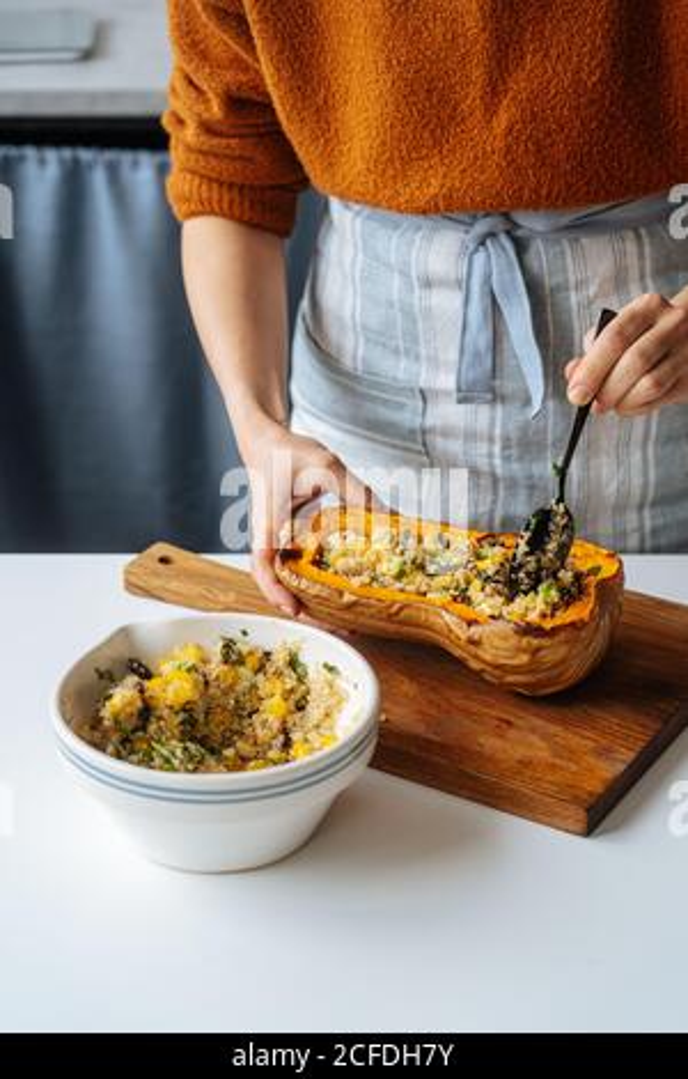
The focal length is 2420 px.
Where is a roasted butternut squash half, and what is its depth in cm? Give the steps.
Location: (455, 595)
Edge pixels: (280, 549), (611, 637)
Apparent span = √((611 - 280)² + (637 - 549)²) = 342 px
Physical span ≈ 22.5 cm
Distance = focal length · physical span / apparent span = 2420 · 22.5 / 342 = 159.2 cm
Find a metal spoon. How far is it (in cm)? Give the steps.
Location: (551, 517)
Edge pixels: (528, 591), (613, 313)
Apparent span = √((613 - 528)² + (591 - 313)²) = 291 px
Physical span ≈ 19.0 cm
Distance = focal length · physical span / apparent span = 2420 · 19.0 / 291 = 158.0 cm
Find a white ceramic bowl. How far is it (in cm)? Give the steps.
Location: (219, 797)
Edge pixels: (63, 756), (372, 751)
Apparent span = √((372 - 63)² + (756 - 751)²) = 309 px
Physical span ≈ 17.6 cm
Distance = focal length · physical span / apparent span = 2420 · 17.6 / 309 = 137.8 cm
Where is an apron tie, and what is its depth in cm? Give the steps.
Location: (480, 320)
Edge pixels: (489, 214), (491, 398)
Apparent span = √((491 - 489)² + (398 - 214)²) = 184 px
Physical span ≈ 14.0 cm
Distance = focal length · physical span / apparent span = 2420 · 14.0 / 184 = 184.1 cm
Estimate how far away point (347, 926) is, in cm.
137.6
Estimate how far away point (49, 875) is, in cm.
142.0
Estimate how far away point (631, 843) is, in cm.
144.7
